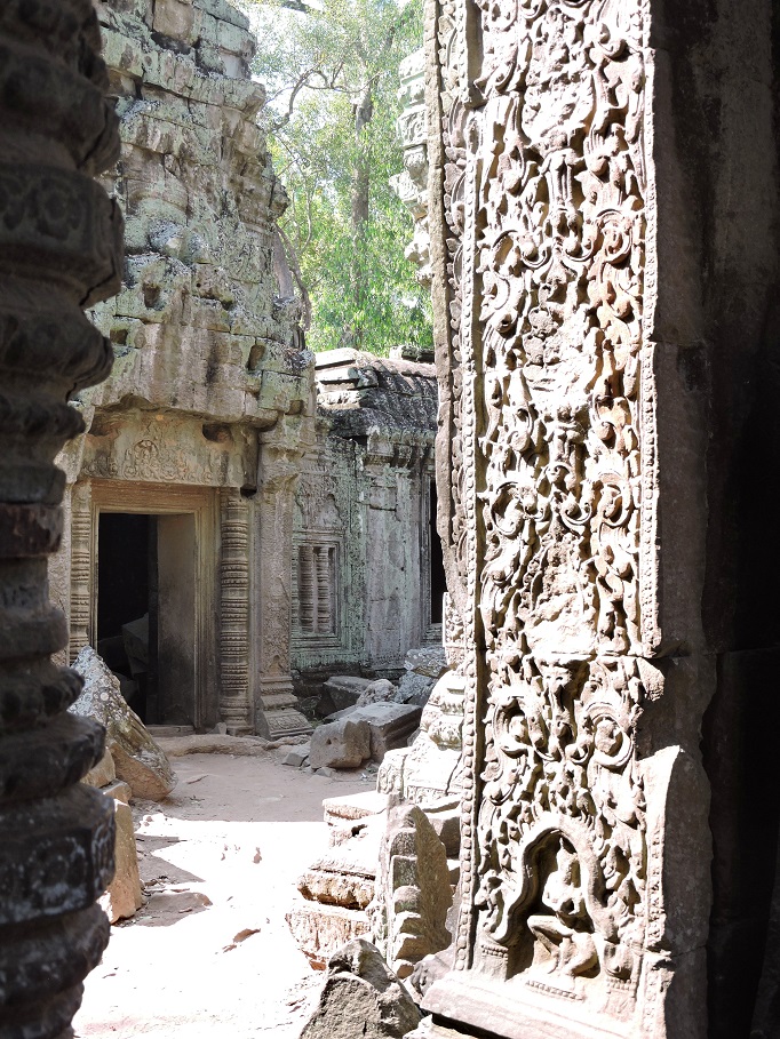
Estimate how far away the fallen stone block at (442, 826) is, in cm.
533.6
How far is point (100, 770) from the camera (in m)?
6.81
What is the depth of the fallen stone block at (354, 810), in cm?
569.5
